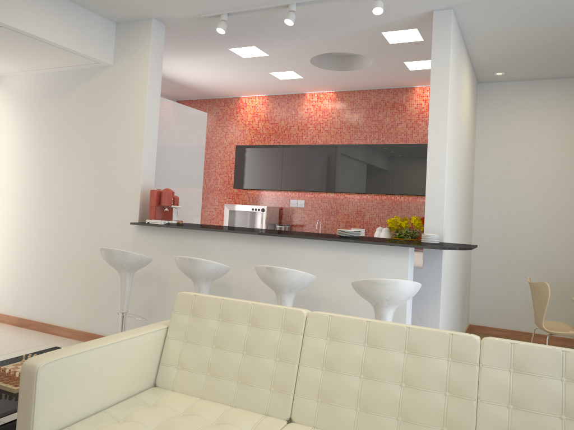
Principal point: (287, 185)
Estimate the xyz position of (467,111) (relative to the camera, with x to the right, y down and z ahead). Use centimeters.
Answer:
(199, -82, 546)

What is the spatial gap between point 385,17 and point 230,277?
270 centimetres

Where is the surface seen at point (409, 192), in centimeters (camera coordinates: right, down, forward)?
(157, 8, 636)

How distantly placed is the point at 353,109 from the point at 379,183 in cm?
125

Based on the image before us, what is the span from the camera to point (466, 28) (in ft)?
15.2

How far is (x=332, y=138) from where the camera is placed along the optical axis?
7249 mm

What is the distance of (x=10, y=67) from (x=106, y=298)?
2688 mm

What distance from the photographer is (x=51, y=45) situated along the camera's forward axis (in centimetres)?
444

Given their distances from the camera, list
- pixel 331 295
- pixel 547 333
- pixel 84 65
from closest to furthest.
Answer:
pixel 331 295, pixel 84 65, pixel 547 333

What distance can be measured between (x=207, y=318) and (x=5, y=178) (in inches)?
162

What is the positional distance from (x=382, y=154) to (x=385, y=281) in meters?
3.67

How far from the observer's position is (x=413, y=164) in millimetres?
6363

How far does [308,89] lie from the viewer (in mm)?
7283

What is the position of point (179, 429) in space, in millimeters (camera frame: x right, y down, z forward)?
(-463, 1045, 2128)

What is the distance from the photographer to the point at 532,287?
4569mm

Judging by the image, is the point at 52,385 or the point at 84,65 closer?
the point at 52,385

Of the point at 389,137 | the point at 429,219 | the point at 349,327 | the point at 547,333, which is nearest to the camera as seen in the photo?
the point at 349,327

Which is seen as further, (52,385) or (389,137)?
(389,137)

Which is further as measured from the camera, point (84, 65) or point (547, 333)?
point (547, 333)

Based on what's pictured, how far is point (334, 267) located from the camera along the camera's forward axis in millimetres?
3828

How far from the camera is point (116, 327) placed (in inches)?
186

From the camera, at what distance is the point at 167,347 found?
2.64 m

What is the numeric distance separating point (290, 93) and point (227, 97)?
1134 mm
